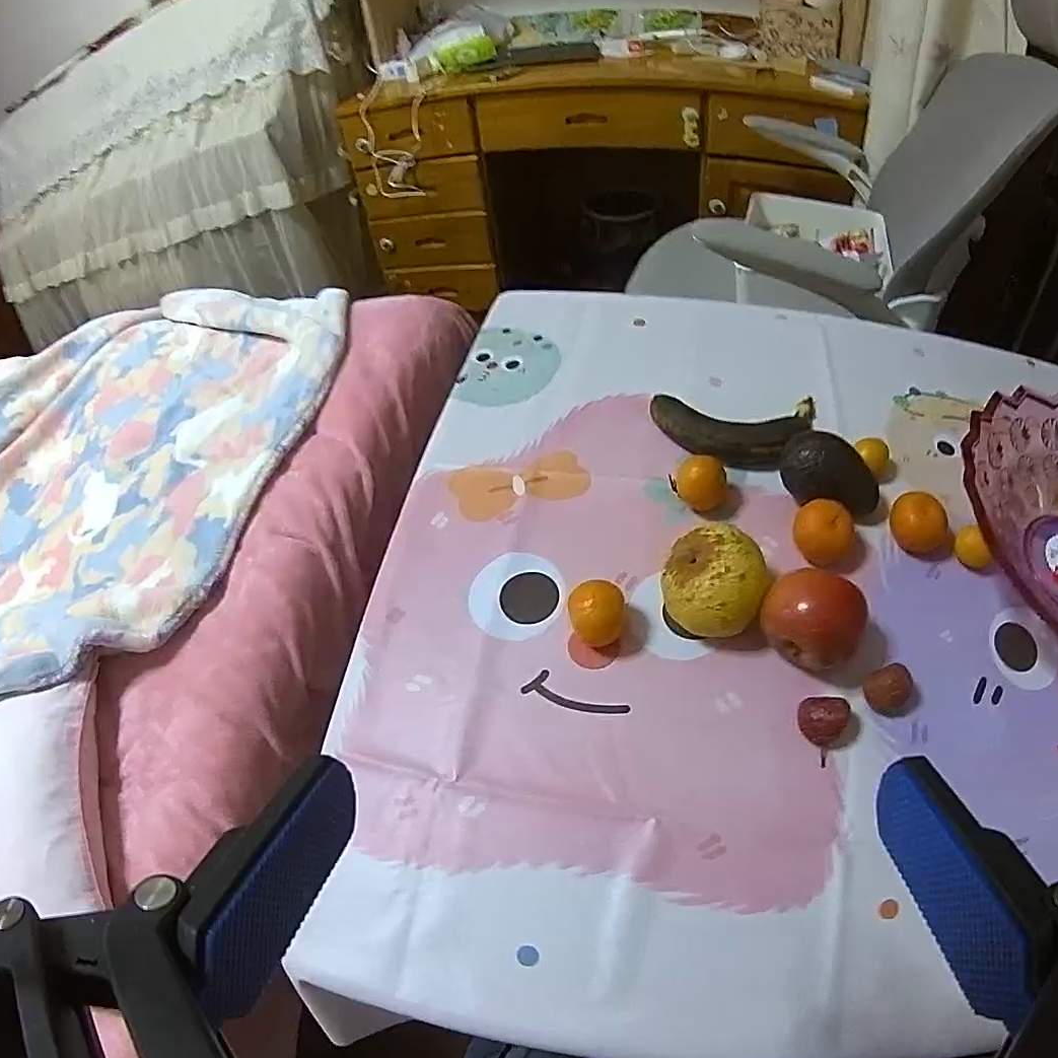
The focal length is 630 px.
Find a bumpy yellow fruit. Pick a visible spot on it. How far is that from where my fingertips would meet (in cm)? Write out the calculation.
Where the fingertips would meet: pixel (608, 749), depth: about 13.1 cm
Bumpy yellow fruit: pixel (711, 580), depth: about 37.0 cm
Forward = object depth - fingertip depth = 37.0 - 13.1 = 23.9 cm
Right of the fingertips: about 6.1 cm
Down from the fingertips: about -3.8 cm
Straight-line distance = sqrt(forward^2 + right^2 + down^2) = sqrt(23.9^2 + 6.1^2 + (-3.8)^2) = 25.0 cm
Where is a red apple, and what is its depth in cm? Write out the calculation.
Location: (813, 618)
Edge pixels: (787, 658), (842, 576)
Size in pixels = sqrt((842 - 787)^2 + (658 - 576)^2) = 99 px
Real size: about 6.0 cm
Depth = focal length * real size / size in pixels = 630 * 6.0 / 99 = 38.2 cm
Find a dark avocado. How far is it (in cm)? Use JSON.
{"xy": [827, 473], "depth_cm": 42.5}
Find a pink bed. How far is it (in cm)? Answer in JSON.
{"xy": [137, 667], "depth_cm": 54.6}
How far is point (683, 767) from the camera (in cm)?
36.7
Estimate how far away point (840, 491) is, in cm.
42.8
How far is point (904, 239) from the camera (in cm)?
72.8
